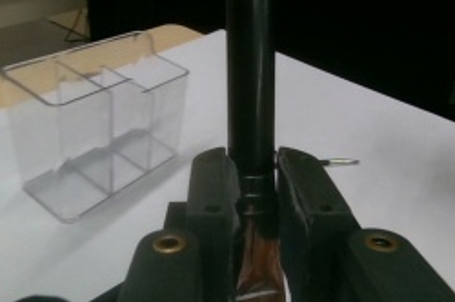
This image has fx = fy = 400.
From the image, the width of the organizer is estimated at 0.13 m.
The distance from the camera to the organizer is 0.24 m.
